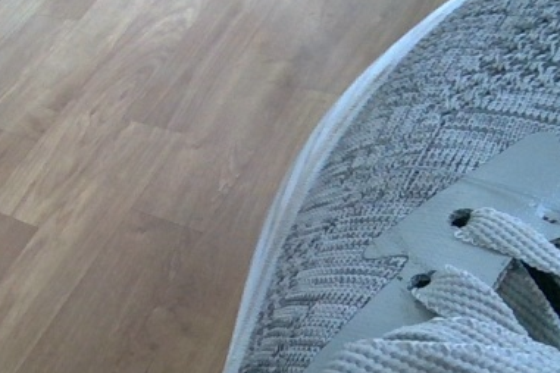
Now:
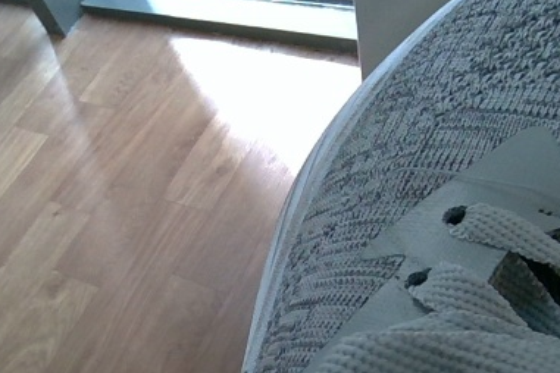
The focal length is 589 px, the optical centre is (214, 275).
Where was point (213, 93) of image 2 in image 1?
hidden
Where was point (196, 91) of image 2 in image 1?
hidden
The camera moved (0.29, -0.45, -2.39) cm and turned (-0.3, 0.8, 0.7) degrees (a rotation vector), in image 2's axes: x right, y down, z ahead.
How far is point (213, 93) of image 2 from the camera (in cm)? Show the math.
Same point in image 1: hidden, so can't triangulate
Estimated depth ≈ 117.5 cm
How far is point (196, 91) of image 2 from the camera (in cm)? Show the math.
Same point in image 1: hidden, so can't triangulate
Estimated depth ≈ 119.2 cm
